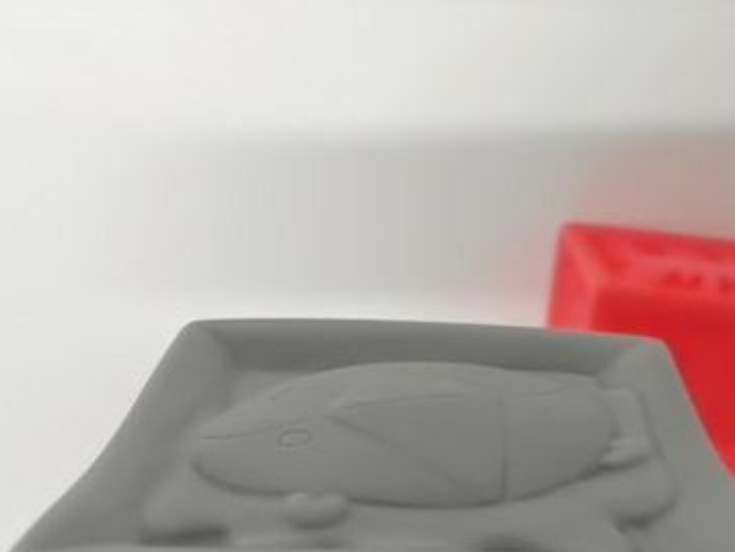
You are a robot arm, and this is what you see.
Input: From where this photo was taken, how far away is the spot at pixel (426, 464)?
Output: 8.6 cm
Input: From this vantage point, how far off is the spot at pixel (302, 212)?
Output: 25.4 cm
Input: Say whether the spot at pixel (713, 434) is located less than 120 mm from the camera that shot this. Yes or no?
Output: no
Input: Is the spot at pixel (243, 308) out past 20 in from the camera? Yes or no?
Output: no
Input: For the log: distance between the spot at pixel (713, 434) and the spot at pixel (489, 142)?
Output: 8.5 cm
